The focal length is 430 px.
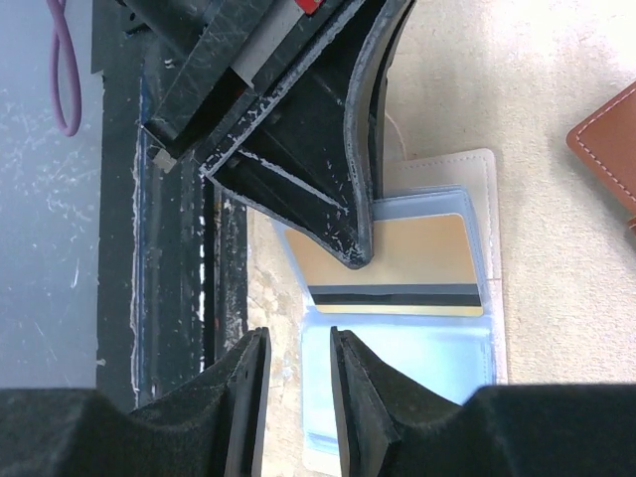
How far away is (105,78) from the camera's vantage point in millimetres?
345

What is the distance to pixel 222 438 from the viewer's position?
2.46 inches

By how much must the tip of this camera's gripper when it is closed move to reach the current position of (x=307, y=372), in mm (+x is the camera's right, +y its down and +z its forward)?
(0, 47, 93)

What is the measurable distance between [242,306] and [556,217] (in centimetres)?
17.9

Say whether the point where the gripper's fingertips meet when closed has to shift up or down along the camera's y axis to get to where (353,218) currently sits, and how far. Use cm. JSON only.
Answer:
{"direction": "up", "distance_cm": 3.6}

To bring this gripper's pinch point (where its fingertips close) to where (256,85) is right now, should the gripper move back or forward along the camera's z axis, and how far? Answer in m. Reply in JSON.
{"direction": "back", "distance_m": 0.021}

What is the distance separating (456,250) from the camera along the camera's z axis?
180mm

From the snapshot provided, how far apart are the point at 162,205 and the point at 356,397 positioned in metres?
0.255

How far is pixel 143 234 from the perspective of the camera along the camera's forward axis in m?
0.311

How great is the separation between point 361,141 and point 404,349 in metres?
0.107

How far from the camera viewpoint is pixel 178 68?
30.7cm

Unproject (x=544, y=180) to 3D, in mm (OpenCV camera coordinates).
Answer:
(97, -25, 187)

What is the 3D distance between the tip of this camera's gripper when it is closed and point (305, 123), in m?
0.069

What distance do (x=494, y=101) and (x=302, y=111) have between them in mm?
100

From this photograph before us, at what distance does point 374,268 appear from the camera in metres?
0.203

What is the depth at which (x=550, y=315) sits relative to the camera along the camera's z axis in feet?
0.598

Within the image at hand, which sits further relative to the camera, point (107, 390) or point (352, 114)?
point (107, 390)

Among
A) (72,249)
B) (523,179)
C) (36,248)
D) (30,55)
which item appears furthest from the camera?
(30,55)

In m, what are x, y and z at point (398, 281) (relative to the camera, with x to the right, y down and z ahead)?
(0.037, 0.020, 0.201)

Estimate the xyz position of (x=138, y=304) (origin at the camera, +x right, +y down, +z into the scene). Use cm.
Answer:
(-13.1, 4.8, 30.9)

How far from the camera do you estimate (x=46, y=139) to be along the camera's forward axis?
15.25 inches

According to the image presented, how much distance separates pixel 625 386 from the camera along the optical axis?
1.38 inches

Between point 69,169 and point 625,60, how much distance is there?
38.6 cm

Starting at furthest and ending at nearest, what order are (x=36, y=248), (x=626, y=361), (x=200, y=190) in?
1. (x=36, y=248)
2. (x=200, y=190)
3. (x=626, y=361)

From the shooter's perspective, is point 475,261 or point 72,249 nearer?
point 475,261

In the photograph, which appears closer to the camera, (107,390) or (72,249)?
(107,390)

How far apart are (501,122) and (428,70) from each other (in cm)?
4.6
